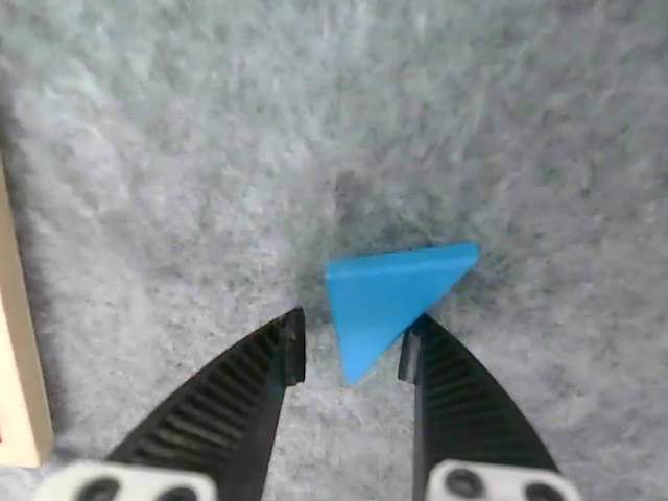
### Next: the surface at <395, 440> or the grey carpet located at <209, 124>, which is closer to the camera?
the grey carpet located at <209, 124>

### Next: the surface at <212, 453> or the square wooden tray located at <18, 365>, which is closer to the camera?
the surface at <212, 453>

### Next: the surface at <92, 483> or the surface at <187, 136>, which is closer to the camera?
the surface at <92, 483>

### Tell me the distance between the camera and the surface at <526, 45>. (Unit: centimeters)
9.0 cm

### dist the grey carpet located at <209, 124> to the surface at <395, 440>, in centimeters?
10.1 cm

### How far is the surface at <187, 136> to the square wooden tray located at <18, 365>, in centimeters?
7.5 cm

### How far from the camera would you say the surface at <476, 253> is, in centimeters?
10.5 cm

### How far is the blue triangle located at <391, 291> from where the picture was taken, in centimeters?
11.0 cm

